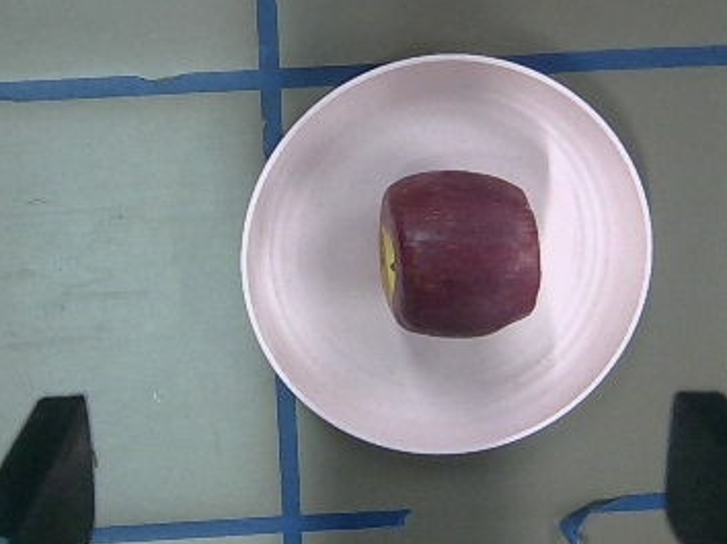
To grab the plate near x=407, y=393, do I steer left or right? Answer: right
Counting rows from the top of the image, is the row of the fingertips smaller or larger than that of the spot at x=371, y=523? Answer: smaller
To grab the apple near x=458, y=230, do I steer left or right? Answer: right
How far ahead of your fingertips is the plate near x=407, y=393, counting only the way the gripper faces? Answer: 31.1 centimetres
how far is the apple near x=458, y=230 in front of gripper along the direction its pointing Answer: 24.7 centimetres
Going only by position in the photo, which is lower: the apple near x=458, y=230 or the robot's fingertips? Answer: the robot's fingertips
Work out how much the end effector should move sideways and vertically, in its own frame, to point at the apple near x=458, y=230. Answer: right by 4.6 centimetres / down by 3.2 centimetres
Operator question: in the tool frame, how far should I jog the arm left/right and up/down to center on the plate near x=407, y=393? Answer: right by 3.2 centimetres / down by 13.4 centimetres
